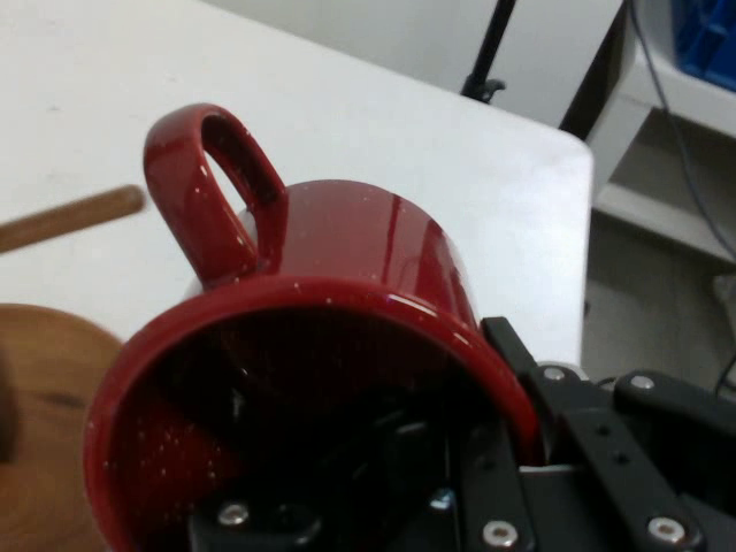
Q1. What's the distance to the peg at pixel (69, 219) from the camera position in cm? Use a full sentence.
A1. The peg at pixel (69, 219) appears at a camera distance of 20.6 cm.

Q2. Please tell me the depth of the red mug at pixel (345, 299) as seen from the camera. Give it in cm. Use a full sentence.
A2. The estimated depth of the red mug at pixel (345, 299) from the camera is 12.4 cm.

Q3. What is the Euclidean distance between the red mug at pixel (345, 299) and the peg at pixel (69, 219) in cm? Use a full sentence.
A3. As the crow flies, the red mug at pixel (345, 299) to the peg at pixel (69, 219) is 11.9 cm.

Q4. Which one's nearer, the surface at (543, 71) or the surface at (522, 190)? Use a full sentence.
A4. Out of the surface at (543, 71) and the surface at (522, 190), closest to the camera is the surface at (522, 190).

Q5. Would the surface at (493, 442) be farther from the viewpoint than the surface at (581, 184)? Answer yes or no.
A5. no

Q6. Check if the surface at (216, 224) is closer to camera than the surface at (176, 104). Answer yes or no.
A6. yes

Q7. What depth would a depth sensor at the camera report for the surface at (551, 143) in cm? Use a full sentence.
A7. Measured from the camera, the surface at (551, 143) is 58.3 cm away.

